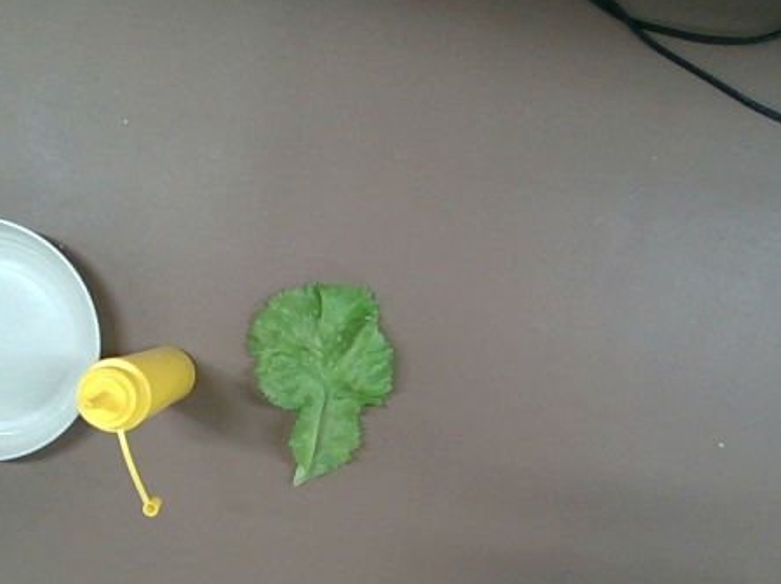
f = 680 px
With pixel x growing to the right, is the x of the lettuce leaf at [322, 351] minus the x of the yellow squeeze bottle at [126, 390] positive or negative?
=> positive
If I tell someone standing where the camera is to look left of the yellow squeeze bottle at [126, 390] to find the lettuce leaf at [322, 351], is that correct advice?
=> no
